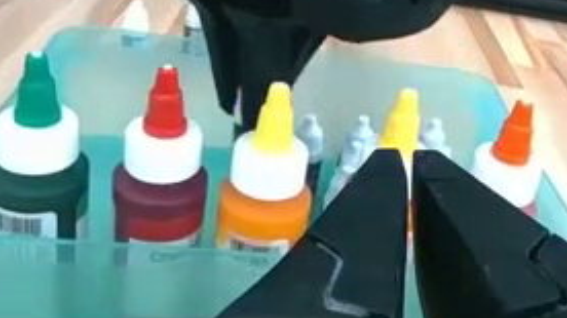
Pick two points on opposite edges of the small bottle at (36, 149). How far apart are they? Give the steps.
True size: about 6.1 cm
Endpoints: (36, 52), (36, 234)
Apparent size = 234 - 52 = 182 px
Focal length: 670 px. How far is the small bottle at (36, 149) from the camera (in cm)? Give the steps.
Distance = focal length * true size / apparent size = 670 * 6.1 / 182 = 22.5 cm
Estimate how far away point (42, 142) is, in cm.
21.7
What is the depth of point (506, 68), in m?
0.60
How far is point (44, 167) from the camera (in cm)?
21.8
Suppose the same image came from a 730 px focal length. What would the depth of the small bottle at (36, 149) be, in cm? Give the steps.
Distance = focal length * true size / apparent size = 730 * 6.1 / 182 = 24.5 cm
